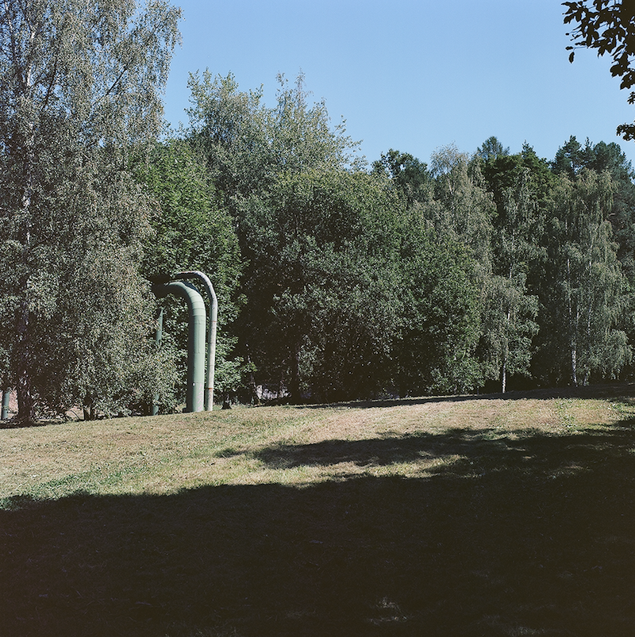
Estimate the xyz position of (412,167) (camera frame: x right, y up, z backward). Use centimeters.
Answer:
(896, 1425, -5944)

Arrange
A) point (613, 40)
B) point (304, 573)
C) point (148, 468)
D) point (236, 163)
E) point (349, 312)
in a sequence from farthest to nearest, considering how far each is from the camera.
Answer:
point (236, 163), point (349, 312), point (148, 468), point (613, 40), point (304, 573)

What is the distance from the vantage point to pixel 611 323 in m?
37.2

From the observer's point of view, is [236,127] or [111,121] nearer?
[111,121]

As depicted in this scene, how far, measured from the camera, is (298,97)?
125 feet

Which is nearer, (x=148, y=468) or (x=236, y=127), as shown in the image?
(x=148, y=468)

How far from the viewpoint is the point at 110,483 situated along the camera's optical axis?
7934mm

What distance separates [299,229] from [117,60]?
920 centimetres

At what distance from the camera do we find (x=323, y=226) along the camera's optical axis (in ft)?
82.9

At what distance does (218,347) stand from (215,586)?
19.9m

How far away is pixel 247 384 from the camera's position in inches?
1214

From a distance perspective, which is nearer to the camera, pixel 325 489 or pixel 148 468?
pixel 325 489

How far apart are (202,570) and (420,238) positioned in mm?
24163

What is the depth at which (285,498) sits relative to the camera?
6.94m

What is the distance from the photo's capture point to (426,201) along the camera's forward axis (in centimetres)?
3706

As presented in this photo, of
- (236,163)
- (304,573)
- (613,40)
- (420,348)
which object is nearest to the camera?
(304,573)

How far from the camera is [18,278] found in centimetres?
1599

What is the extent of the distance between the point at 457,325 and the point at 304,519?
2199cm

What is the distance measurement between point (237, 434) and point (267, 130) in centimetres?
2570

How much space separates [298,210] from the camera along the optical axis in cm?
2528

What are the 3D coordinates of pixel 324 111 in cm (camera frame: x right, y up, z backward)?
(40, 1215, -3688)

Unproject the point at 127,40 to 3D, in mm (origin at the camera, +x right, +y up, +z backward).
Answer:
(-5880, 8617, -19453)

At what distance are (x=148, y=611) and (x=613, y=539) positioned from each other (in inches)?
153
